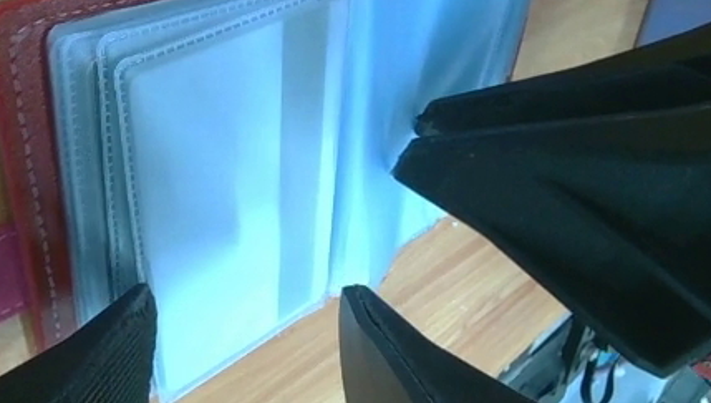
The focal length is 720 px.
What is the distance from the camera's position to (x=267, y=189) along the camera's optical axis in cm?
16.4

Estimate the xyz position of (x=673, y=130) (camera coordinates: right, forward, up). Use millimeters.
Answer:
(64, 156, 15)

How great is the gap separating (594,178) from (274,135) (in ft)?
0.24

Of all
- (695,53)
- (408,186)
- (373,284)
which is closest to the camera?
(695,53)

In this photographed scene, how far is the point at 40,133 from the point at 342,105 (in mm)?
75

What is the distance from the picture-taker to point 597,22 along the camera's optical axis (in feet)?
0.93

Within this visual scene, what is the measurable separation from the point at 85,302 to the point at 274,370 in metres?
0.10

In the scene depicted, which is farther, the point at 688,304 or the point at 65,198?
the point at 688,304

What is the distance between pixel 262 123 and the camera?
0.15 meters

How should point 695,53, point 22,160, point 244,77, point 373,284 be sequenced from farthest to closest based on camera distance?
1. point 373,284
2. point 695,53
3. point 244,77
4. point 22,160

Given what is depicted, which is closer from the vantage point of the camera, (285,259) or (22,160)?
(22,160)

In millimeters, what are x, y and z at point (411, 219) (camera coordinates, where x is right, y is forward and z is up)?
(16, 222, -6)

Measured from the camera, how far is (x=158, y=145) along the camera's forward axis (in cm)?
13.4

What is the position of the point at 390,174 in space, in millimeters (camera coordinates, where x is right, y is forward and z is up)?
(9, 199, 7)

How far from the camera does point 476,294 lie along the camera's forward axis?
323 mm

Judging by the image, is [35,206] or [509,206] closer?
[35,206]

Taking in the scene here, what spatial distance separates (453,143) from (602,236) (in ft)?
0.13

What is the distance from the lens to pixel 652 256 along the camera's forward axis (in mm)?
171

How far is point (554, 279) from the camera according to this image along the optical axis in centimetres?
18.7

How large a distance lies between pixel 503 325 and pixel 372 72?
8.99 inches

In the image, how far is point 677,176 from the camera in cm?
16.2

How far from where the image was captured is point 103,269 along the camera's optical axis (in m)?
0.14

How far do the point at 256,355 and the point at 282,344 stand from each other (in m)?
0.01
